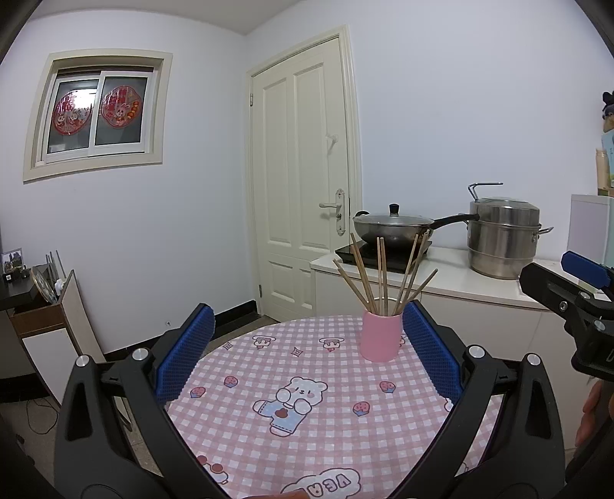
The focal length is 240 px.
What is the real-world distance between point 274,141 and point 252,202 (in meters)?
0.495

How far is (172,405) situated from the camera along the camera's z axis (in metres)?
0.266

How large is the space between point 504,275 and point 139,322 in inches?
75.27

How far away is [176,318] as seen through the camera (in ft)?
4.711

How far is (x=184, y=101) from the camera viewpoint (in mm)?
1302

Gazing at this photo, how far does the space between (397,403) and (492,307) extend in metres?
0.386

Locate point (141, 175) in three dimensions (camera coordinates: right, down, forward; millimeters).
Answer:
(-1046, -386, 1186)

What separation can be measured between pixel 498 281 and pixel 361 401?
0.549 metres

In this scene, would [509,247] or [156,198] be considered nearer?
[509,247]

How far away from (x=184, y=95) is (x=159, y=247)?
42.18 inches

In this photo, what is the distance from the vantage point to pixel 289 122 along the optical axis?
4.638 ft

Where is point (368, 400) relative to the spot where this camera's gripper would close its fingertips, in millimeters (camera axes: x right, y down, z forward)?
(95, 225, 172)

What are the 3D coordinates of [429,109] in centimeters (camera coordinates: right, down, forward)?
(55.2, -58.1, 87.4)

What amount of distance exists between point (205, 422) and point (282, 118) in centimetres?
160.5

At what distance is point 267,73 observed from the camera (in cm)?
146.3

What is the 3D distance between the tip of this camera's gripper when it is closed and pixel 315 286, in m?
0.713

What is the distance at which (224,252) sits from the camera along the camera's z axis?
5.623ft

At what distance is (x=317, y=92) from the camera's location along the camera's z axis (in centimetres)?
124.1

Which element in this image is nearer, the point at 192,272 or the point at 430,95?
the point at 430,95

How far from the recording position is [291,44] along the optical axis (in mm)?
1276

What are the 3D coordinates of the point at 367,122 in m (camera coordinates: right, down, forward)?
(0.298, -0.583, 1.089)

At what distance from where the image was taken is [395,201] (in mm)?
1080

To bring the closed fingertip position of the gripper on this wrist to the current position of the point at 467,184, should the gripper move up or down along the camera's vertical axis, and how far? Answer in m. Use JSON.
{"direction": "up", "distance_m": 0.260}

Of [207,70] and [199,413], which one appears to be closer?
[199,413]

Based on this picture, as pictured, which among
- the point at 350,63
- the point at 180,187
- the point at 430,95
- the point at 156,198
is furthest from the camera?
the point at 180,187

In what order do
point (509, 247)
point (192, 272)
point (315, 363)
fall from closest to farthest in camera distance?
point (315, 363)
point (509, 247)
point (192, 272)

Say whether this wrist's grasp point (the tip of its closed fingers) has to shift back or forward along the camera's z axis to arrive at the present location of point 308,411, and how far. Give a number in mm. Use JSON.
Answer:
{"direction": "forward", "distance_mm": 160}
